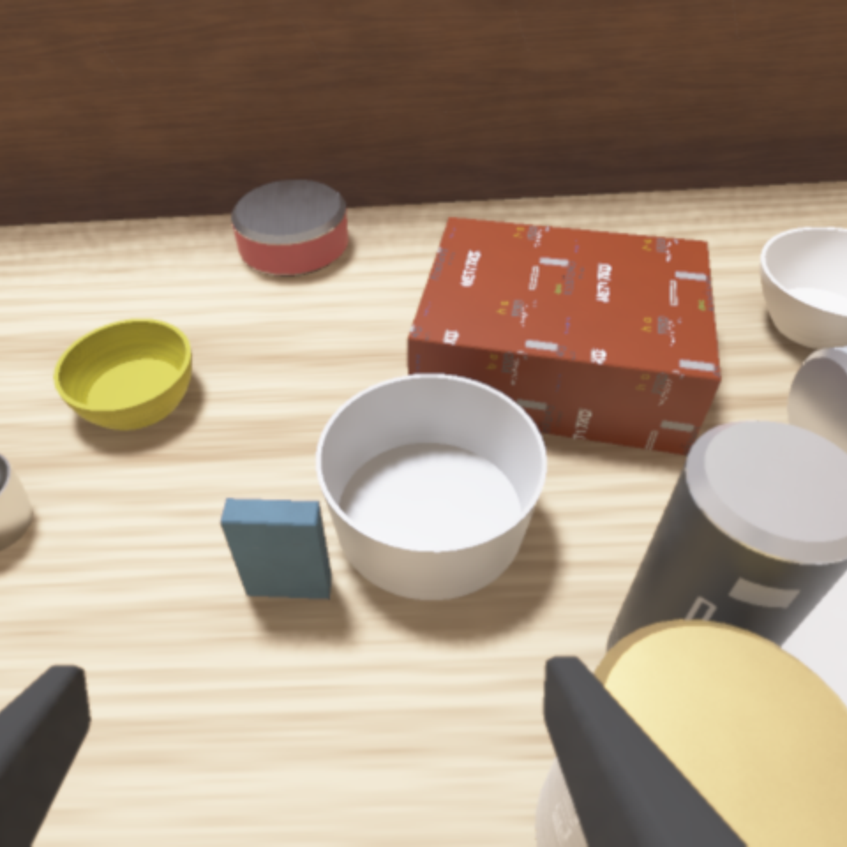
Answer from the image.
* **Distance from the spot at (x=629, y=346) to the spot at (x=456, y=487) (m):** 0.115
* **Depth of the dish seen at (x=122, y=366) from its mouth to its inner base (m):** 0.025
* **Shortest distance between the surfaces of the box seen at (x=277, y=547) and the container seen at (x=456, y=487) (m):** 0.007
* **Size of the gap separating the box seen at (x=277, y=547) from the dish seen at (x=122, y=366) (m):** 0.115
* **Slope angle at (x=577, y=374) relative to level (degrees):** 90
